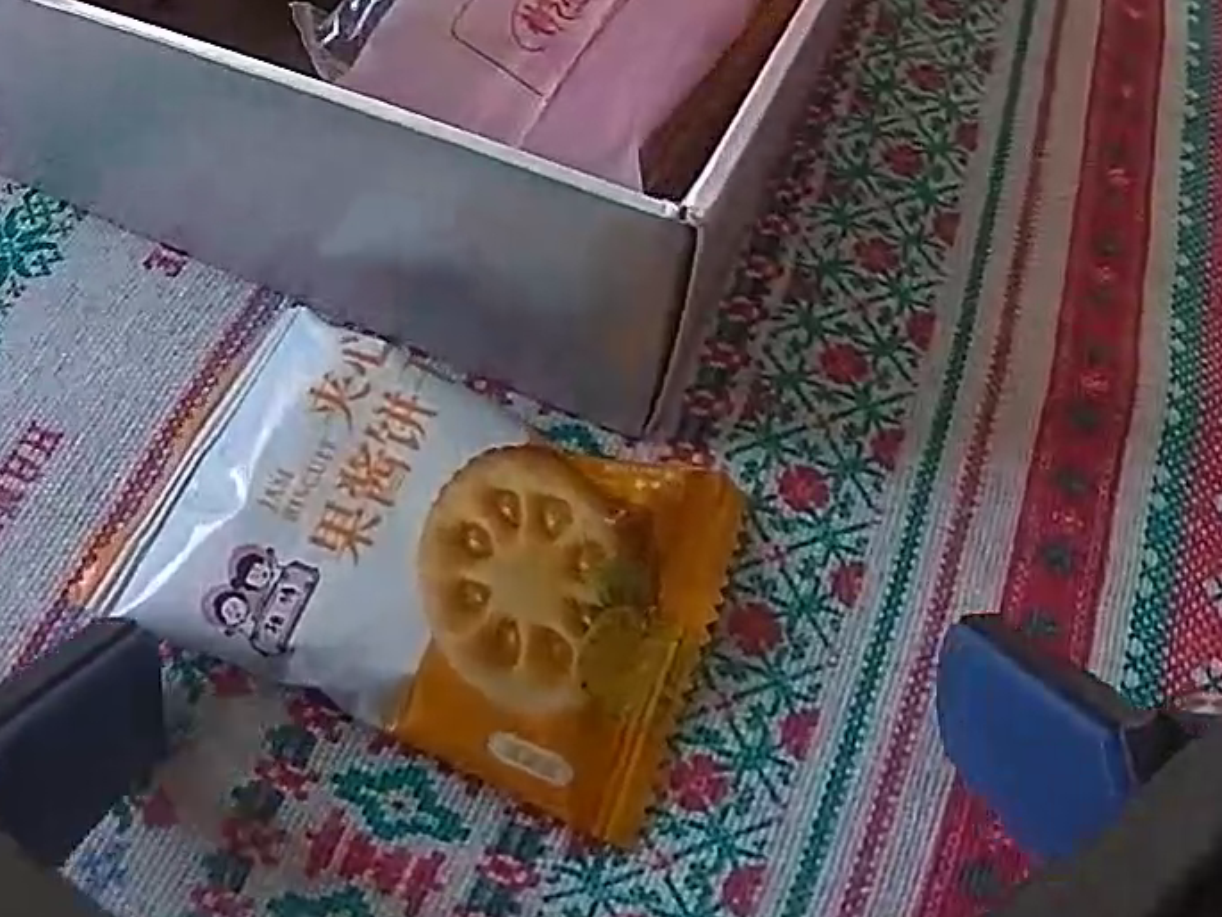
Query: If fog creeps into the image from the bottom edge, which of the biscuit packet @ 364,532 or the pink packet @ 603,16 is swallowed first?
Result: the biscuit packet
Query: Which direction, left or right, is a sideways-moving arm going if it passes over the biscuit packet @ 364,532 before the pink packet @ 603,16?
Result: right
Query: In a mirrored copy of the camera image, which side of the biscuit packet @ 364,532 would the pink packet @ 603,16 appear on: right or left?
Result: left
